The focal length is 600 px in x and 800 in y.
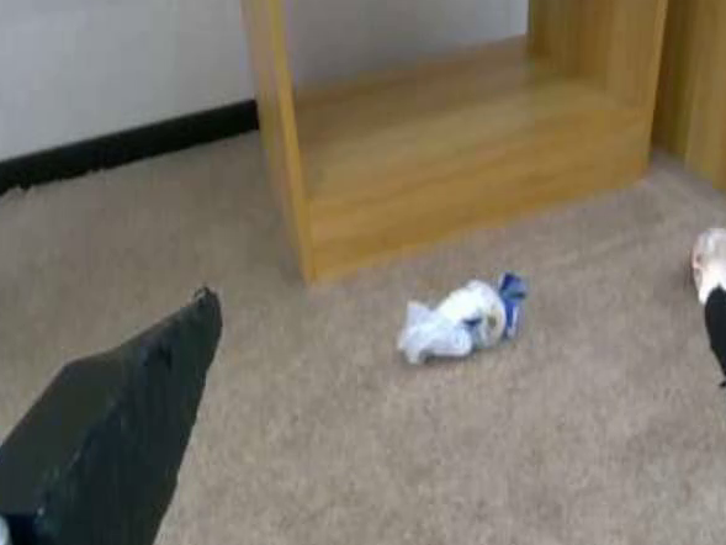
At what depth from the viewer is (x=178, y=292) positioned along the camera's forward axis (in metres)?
0.875

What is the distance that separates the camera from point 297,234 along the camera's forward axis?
0.832m

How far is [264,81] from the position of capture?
2.891ft

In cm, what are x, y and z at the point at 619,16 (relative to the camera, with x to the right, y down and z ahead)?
(40.5, -30.3, 91.4)

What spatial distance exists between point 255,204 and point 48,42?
1.429 feet

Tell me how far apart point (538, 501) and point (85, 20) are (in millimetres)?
998

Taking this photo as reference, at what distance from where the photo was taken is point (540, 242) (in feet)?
2.801

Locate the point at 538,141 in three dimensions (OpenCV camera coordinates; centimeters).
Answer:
(26.4, -14.8, 87.8)

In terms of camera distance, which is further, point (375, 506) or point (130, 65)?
point (130, 65)

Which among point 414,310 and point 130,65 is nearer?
point 414,310

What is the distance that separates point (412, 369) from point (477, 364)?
0.256 ft

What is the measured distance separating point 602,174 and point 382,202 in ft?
1.196

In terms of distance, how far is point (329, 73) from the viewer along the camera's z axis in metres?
1.246

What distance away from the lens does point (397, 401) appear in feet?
2.191

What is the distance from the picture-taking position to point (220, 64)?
3.928 feet

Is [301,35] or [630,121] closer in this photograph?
[630,121]

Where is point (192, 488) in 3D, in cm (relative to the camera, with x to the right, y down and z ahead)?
(-17.3, 16.8, 62.0)

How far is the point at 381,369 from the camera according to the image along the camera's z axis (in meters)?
0.710

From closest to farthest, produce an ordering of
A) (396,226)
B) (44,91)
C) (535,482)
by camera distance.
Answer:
(535,482), (396,226), (44,91)

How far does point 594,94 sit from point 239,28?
26.43 inches

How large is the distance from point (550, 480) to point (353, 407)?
226 millimetres

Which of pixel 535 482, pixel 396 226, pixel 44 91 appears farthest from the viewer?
pixel 44 91

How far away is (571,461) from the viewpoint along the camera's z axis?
57.8 cm
